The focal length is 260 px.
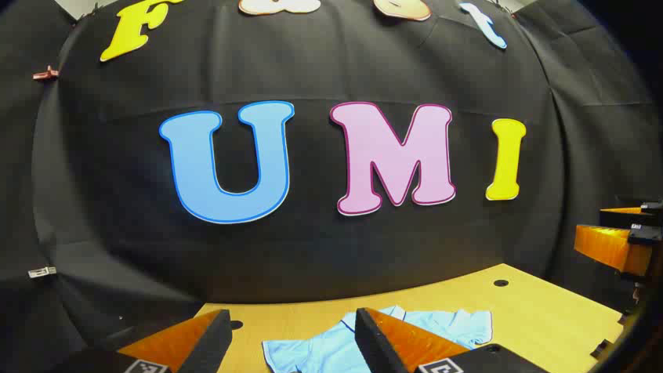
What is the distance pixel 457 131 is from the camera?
2.097 feet

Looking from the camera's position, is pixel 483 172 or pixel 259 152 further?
pixel 483 172

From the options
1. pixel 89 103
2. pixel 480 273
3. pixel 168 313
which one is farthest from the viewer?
pixel 480 273

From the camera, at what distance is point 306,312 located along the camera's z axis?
63.3cm

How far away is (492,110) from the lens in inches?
25.48

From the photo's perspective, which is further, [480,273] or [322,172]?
[480,273]

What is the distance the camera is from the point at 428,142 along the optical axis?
2.050 feet

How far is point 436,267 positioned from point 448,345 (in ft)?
2.217

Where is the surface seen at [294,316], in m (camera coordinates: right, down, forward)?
(-0.091, 0.413, 0.607)

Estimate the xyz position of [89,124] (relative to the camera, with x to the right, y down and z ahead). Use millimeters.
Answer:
(-665, -220, 436)

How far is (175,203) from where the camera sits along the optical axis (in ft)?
1.754

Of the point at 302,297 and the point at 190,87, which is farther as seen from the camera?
the point at 302,297

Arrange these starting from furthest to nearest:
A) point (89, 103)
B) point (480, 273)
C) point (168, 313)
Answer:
1. point (480, 273)
2. point (168, 313)
3. point (89, 103)

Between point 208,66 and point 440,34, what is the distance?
693mm

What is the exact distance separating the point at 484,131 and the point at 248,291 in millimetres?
889

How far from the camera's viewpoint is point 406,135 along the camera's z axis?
0.621 m

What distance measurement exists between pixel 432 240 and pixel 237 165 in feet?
1.857

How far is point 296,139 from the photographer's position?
0.581 m

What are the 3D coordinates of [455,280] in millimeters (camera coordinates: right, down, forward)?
(430, 345, 714)

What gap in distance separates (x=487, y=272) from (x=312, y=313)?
24.59 inches

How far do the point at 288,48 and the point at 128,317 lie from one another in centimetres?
99.8

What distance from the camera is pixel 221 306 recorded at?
2.099 ft

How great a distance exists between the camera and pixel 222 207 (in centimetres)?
55.7
